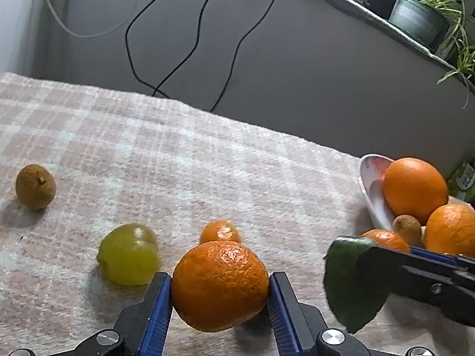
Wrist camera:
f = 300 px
Do you think the mandarin or the potted plant is closer to the camera?
1) the potted plant
2) the mandarin
2)
which one is more distant the small orange fruit seen at (220, 231) or the green fruit seen at (128, 254)
1) the small orange fruit
2) the green fruit
1)
Estimate the mandarin's real width, not how big it looks in the image.
1) 1.5 inches
2) 2.3 inches
1)
I'd like to know which is nearer the camera: the brown fruit seen at (36, 187) or the green leaf.
1) the green leaf
2) the brown fruit
1)
